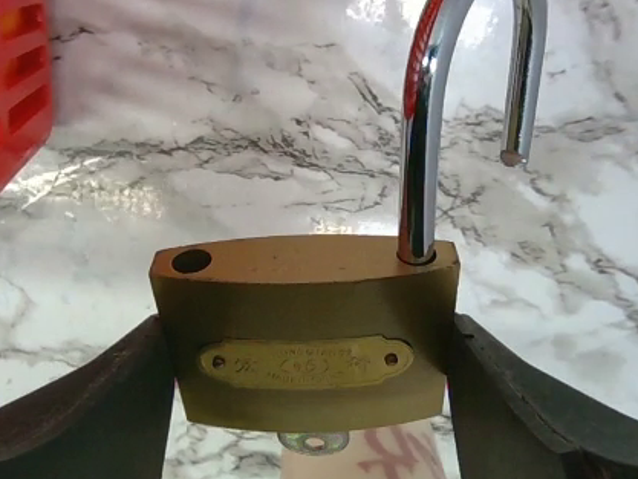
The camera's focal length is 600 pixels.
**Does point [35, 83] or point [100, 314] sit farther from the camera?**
Point [100, 314]

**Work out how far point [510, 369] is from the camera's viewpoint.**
Around 10 cm

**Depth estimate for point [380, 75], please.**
Around 25 cm

